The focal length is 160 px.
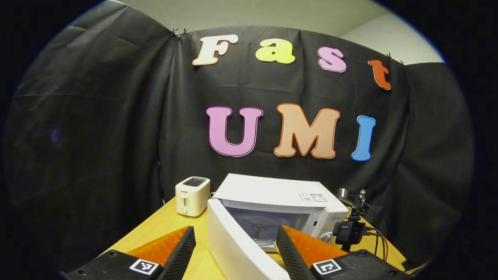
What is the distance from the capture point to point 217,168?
0.857 meters

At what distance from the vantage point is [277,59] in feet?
2.711

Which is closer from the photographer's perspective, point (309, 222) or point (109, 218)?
point (309, 222)

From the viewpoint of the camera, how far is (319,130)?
2.561ft

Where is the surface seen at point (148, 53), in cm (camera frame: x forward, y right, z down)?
(64.9, -55.0, -59.1)

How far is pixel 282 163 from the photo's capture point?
0.808 meters

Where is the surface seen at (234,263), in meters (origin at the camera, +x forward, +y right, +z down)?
(0.231, -0.025, 0.283)

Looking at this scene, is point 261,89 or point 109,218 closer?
point 109,218

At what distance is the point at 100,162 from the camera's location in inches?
17.74

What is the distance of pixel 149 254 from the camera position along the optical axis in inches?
2.59

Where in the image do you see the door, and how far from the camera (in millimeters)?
[242,254], 207 millimeters

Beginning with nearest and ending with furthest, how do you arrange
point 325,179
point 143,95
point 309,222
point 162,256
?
point 162,256
point 309,222
point 143,95
point 325,179

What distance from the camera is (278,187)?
51.8cm

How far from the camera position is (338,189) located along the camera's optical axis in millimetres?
792

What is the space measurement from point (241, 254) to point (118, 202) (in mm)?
697

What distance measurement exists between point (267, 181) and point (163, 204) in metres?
0.732

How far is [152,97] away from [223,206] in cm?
78.0

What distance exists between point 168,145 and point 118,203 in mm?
466
